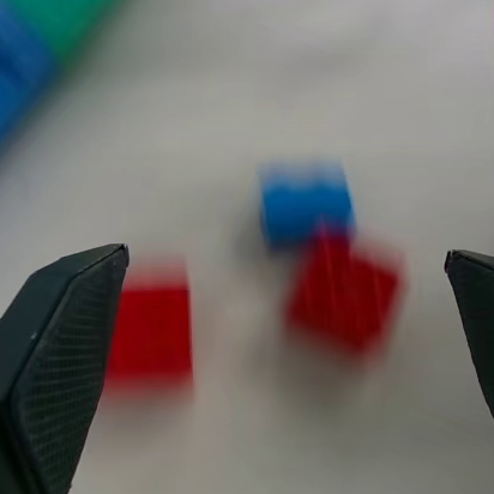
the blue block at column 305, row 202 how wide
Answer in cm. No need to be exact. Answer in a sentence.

The blue block at column 305, row 202 has a width of 3cm.

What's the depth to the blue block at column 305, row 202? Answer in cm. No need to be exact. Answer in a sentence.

From the lens, the blue block at column 305, row 202 is about 17cm away.

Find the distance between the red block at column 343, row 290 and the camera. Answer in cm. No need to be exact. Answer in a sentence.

The distance from the camera to the red block at column 343, row 290 is 15cm.

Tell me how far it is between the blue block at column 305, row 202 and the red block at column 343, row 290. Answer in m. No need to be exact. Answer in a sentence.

The estimated distance from the red block at column 343, row 290 to the blue block at column 305, row 202 is 0.04m.

